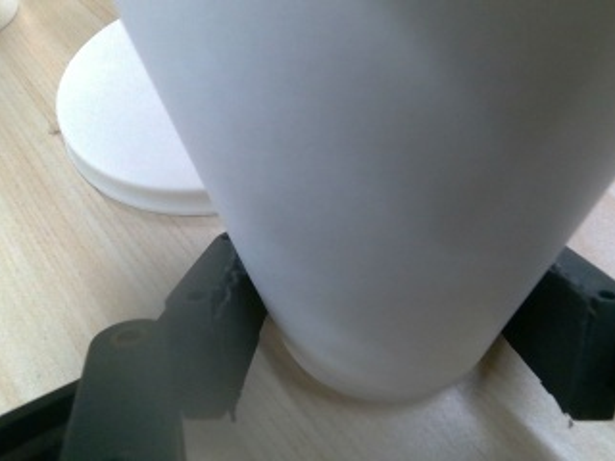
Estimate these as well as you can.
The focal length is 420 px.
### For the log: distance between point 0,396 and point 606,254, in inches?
6.3

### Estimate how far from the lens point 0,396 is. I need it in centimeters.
10.5

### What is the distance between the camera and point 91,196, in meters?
0.134

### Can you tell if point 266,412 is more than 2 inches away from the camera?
Yep

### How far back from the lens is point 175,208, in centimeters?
12.9

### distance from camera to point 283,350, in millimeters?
100

